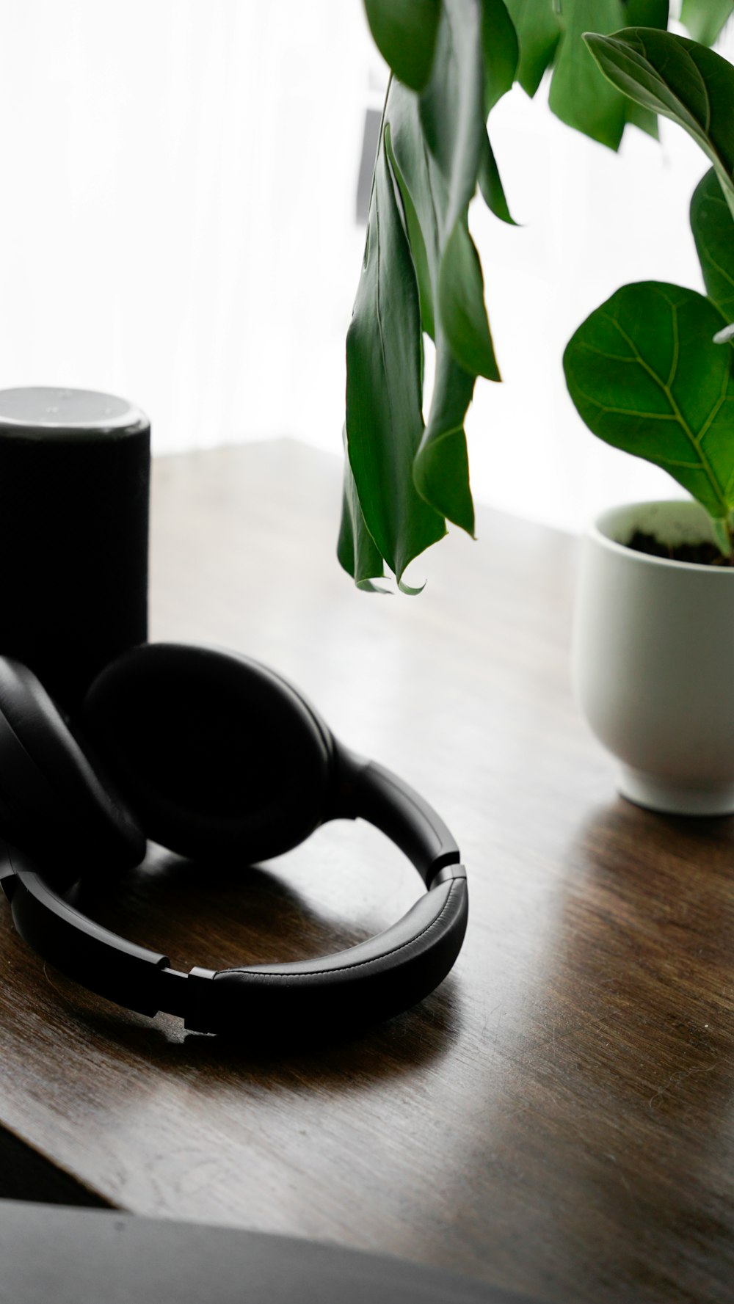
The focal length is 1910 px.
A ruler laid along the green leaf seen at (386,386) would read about 18 centimetres.
